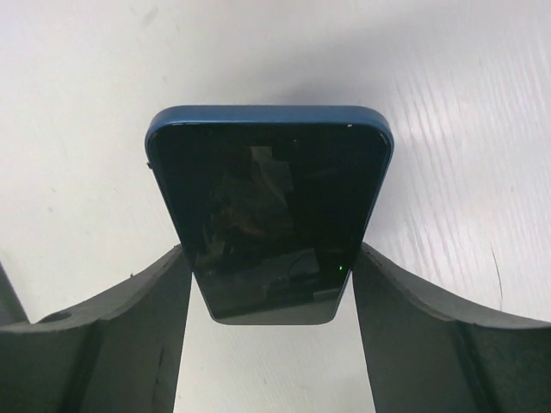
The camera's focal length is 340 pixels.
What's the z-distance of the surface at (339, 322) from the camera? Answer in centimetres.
Its depth is about 21.7 cm.
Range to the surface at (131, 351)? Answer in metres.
Estimated at 0.083 m.
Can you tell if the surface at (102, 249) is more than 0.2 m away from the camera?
yes
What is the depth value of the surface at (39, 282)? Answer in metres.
The surface at (39, 282) sits about 0.276 m away.
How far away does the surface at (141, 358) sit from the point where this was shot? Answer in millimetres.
That's 88 mm.
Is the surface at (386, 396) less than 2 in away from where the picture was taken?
no
